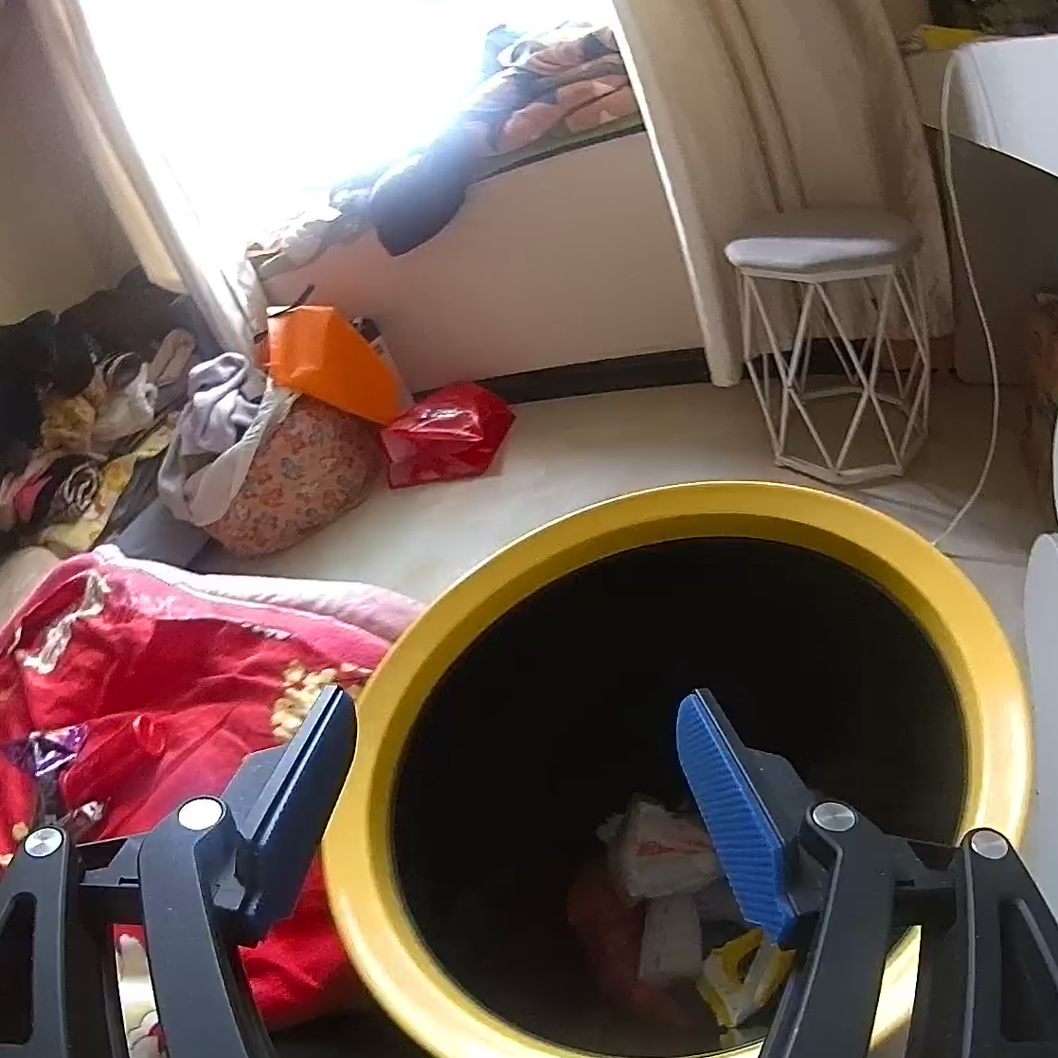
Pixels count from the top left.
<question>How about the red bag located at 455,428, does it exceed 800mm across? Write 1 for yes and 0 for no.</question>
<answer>0</answer>
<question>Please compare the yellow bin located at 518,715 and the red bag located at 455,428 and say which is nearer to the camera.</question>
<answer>The yellow bin.</answer>
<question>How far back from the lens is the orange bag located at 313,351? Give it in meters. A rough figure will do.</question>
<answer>1.43m.</answer>
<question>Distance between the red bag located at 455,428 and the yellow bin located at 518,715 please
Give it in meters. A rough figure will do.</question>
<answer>1.28m.</answer>
